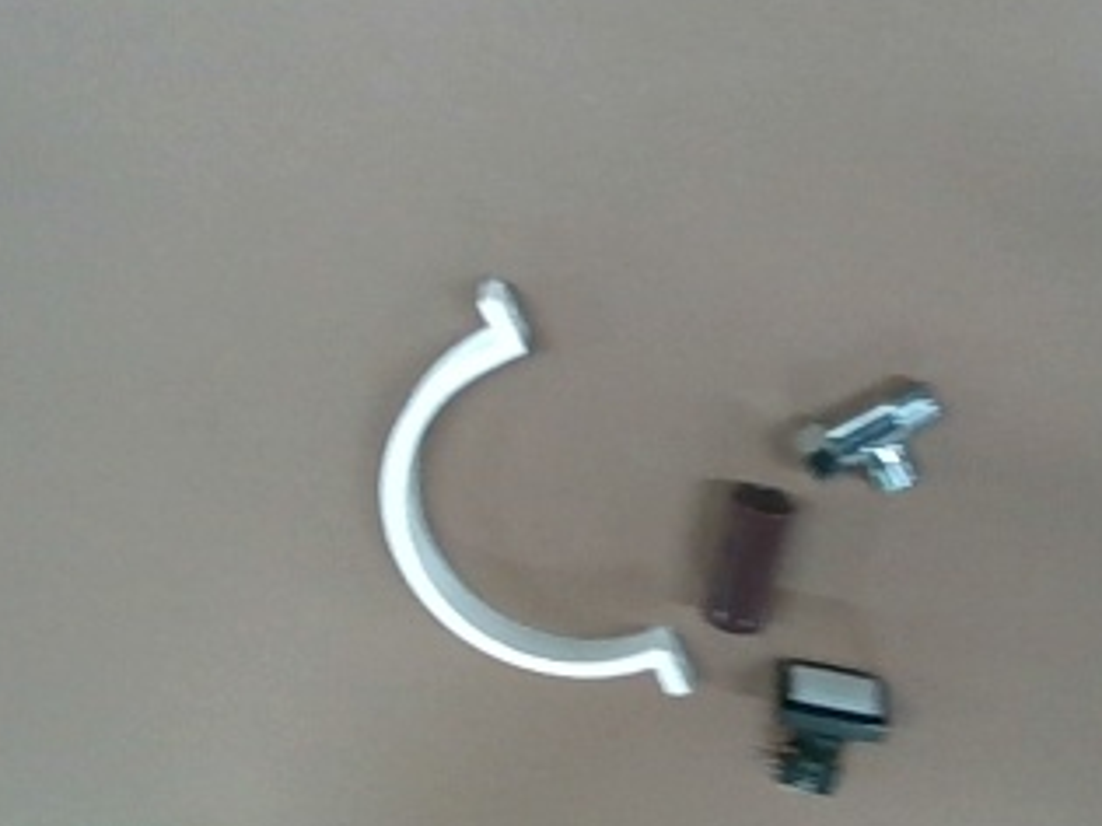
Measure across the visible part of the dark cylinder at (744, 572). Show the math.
Real size ≈ 6.6 cm
Edge pixels: (732, 632), (763, 488)
Size in pixels = sqrt((763 - 732)^2 + (632 - 488)^2) = 147 px
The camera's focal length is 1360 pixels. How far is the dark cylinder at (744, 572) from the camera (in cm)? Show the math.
Depth = focal length * real size / size in pixels = 1360 * 6.6 / 147 = 61.1 cm
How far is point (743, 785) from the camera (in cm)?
65.7
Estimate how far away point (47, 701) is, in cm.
63.3
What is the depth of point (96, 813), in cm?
65.7
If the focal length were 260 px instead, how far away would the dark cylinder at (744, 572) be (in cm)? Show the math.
Depth = focal length * real size / size in pixels = 260 * 6.6 / 147 = 11.7 cm
